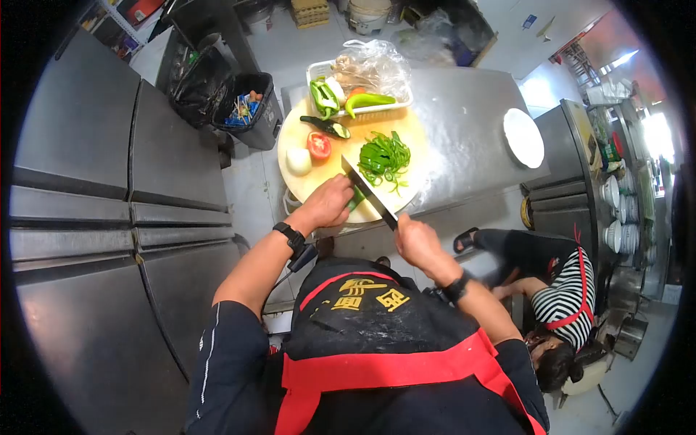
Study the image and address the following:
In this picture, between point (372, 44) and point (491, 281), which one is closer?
point (372, 44)

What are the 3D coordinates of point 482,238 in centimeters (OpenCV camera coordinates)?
(89.7, 12.5, 133.1)

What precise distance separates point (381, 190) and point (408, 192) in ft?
0.265

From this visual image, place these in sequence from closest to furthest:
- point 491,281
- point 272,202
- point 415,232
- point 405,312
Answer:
point 405,312 → point 415,232 → point 491,281 → point 272,202

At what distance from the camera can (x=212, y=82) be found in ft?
2.853

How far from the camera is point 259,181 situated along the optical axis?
1406 mm

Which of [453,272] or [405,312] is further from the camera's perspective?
[453,272]

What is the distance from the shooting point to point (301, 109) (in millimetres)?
570

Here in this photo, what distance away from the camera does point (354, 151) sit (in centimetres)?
57.2

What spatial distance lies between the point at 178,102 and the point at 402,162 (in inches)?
40.47

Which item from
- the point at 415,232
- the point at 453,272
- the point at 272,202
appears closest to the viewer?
the point at 453,272

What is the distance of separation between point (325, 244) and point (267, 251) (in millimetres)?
1042

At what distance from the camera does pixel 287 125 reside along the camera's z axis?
1.869 ft

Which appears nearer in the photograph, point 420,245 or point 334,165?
point 420,245

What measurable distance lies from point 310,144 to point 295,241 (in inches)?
9.65

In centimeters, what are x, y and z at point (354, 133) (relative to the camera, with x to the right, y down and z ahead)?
(0.9, -23.6, 57.2)

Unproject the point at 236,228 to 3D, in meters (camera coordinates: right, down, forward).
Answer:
(-0.758, 0.055, 1.336)

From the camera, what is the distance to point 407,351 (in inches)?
8.70

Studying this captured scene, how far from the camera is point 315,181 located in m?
0.563

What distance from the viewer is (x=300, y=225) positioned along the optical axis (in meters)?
0.424

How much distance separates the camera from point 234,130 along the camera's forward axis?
971 millimetres

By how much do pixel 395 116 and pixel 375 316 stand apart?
0.537 metres

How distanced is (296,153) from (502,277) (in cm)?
121.2
